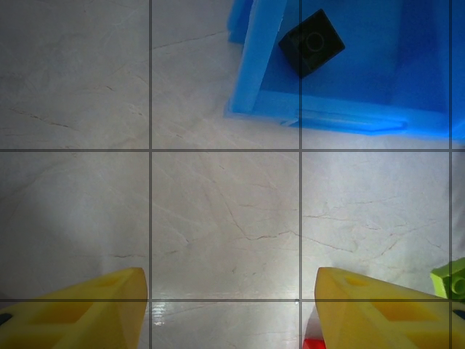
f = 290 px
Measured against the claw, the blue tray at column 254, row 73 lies right.
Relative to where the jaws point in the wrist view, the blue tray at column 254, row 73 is 5.6 centimeters up.
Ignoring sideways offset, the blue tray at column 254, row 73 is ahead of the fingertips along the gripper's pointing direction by 7.7 centimeters.
